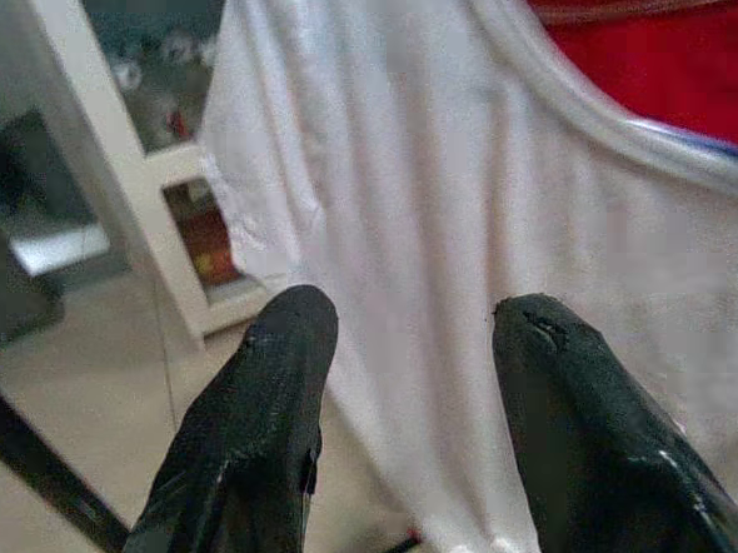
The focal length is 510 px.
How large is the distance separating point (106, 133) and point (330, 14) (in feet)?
2.429

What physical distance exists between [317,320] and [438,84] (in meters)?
0.220

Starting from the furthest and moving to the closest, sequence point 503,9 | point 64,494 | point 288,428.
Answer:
1. point 64,494
2. point 503,9
3. point 288,428

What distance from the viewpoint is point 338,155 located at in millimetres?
333

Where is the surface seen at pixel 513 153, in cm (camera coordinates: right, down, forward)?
(7.7, -6.5, 27.1)

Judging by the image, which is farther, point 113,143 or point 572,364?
point 113,143

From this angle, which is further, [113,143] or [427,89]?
[113,143]

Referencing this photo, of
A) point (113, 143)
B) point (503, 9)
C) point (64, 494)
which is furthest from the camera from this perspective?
point (113, 143)

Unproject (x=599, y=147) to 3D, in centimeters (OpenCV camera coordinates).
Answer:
(11.3, -6.3, 24.8)

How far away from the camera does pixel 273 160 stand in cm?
34.7

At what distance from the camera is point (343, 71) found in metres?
0.300

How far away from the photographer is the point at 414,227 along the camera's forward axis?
32.8 cm

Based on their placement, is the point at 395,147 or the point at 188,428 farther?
the point at 395,147

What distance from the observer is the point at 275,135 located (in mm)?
338

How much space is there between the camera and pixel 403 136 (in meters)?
0.302

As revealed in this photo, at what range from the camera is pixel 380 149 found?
1.031 ft

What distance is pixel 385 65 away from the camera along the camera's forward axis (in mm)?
287

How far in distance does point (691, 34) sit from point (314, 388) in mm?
322

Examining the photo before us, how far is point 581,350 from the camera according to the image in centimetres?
7.3

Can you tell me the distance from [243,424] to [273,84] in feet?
0.970

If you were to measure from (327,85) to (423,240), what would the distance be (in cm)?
11.3

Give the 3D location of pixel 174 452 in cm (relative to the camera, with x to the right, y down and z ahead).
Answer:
(-2.5, 2.2, 6.5)
